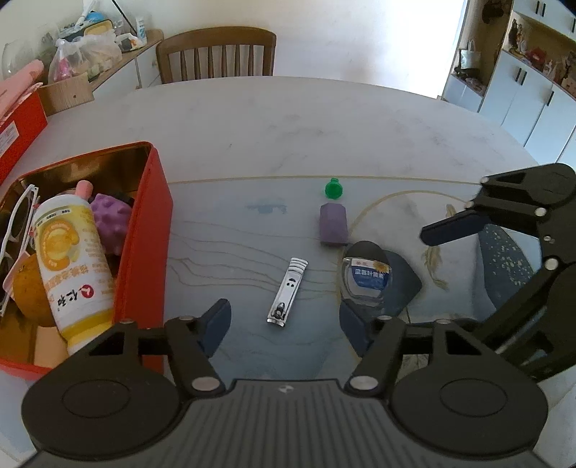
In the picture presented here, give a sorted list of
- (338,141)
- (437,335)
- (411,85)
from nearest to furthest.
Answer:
(437,335) → (338,141) → (411,85)

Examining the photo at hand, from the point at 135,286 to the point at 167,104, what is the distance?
13.99 inches

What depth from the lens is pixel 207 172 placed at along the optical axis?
26.7 centimetres

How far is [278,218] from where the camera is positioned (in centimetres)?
23.3

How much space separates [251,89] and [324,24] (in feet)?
2.56

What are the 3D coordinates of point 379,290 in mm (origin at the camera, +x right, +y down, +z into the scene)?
(66, 35, 178)

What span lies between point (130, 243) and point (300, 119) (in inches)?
11.26

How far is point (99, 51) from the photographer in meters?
0.43

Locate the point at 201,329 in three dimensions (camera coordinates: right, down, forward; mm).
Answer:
(-33, 35, 99)

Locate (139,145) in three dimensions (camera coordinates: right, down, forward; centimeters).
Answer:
(-12.2, -7.9, 19.2)

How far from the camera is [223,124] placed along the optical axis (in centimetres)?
32.7

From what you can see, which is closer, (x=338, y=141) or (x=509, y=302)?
(x=509, y=302)

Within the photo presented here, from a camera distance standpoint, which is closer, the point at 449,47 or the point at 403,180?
the point at 403,180

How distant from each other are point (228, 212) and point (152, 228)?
0.250 feet

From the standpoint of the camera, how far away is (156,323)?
0.15 meters

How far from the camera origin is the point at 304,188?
0.26 metres

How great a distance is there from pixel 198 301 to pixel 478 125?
60.2cm

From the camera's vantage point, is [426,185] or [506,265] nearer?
[506,265]

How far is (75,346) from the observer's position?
10.0 centimetres

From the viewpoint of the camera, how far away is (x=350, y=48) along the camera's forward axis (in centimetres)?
91.3

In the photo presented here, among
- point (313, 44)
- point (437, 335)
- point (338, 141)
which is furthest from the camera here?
point (313, 44)

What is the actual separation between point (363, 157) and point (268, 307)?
0.21 m

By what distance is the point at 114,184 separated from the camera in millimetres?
221
